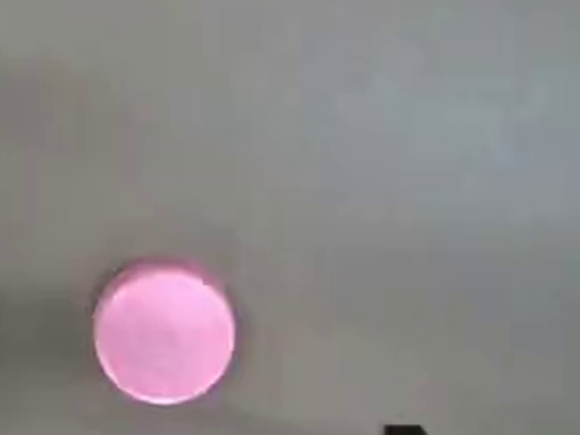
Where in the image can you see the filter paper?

I don't see the filter paper anywhere in the frame.

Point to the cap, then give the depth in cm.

(164, 327), 22.9 cm

